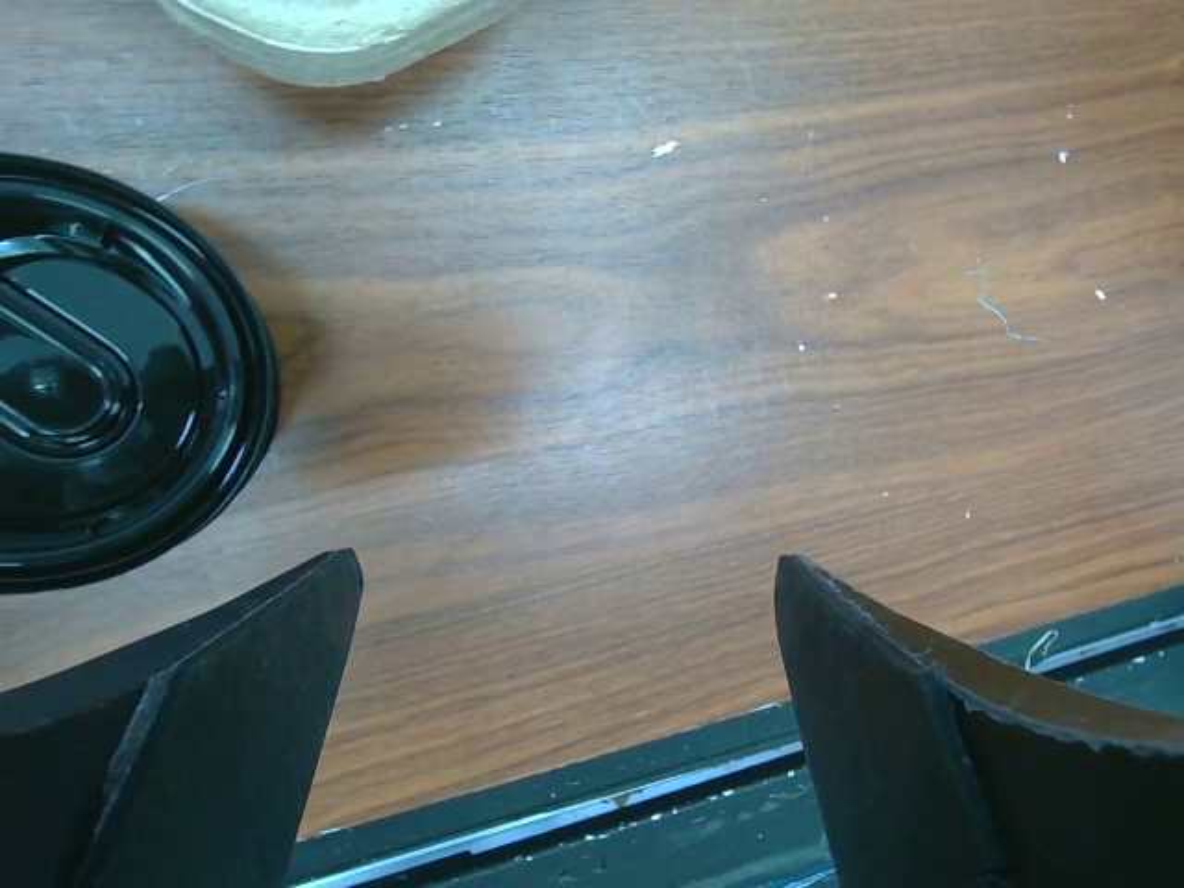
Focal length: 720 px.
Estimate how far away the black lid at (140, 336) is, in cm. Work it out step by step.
True span ≈ 8.3 cm
Opposite edges: (140, 193), (140, 567)
Apparent span = 567 - 193 = 374 px
Depth = focal length · true span / apparent span = 720 · 8.3 / 374 = 16.0 cm
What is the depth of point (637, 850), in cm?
30.8
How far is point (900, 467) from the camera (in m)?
0.302
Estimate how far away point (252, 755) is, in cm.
10.2
